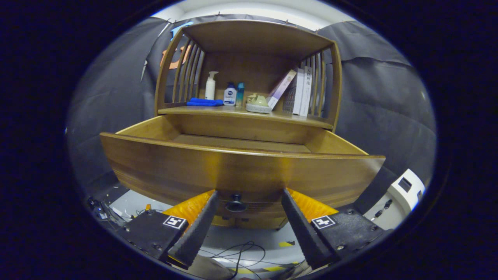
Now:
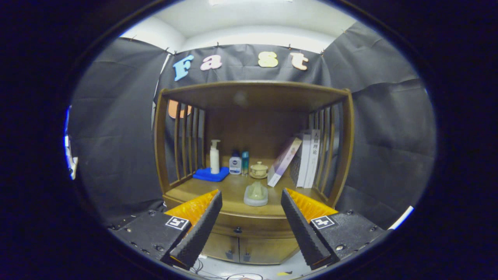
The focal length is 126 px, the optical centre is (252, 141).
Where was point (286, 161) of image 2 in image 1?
[283, 86]
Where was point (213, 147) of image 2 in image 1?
[210, 78]
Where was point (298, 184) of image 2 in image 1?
[294, 111]
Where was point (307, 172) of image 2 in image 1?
[302, 100]
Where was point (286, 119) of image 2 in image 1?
[280, 63]
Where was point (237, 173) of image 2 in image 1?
[231, 104]
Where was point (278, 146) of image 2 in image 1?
[272, 83]
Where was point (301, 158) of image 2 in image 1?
[296, 86]
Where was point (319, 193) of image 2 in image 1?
[316, 117]
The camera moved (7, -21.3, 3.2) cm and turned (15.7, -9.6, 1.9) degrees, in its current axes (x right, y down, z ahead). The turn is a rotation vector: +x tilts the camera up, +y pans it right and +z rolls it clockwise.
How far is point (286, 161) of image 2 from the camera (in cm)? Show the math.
Match in image 1: (283, 86)
Lens distortion: too large to triangulate
Depth by eye ≈ 44.2 cm
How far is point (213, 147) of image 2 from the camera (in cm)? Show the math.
Match in image 1: (210, 78)
Lens distortion: too large to triangulate
Depth by eye ≈ 57.6 cm
